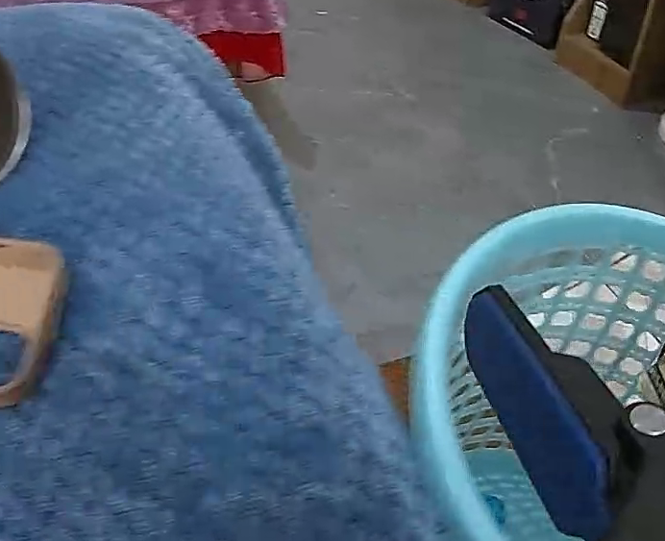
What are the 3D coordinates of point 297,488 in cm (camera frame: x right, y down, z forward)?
(-0.9, 7.2, 18.7)

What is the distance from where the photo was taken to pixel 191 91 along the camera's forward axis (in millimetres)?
368

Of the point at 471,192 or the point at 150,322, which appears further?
the point at 471,192

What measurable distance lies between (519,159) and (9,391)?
125.2 cm

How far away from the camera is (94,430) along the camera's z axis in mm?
188

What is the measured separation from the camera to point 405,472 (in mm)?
203

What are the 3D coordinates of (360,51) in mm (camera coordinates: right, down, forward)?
(89, -597, 1565)

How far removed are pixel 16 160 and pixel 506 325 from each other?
10.06 inches

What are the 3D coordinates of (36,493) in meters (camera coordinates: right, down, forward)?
(-0.090, 0.078, 0.167)

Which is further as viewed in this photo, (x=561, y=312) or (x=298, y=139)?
(x=298, y=139)

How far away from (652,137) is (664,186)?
236 millimetres

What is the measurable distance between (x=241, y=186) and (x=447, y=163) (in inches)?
39.24

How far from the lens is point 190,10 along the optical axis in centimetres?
95.9

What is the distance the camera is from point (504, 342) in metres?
0.10

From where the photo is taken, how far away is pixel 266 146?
0.44 m

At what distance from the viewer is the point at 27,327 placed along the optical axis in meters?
0.21

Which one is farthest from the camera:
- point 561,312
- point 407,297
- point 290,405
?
point 407,297

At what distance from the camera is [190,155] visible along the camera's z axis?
300 millimetres

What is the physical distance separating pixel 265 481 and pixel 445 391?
74mm

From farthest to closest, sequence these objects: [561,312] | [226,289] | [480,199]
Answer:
[480,199] > [561,312] > [226,289]

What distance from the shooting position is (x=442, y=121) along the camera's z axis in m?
1.35

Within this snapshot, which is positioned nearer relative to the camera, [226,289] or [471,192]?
[226,289]

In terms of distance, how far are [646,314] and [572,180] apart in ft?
3.24
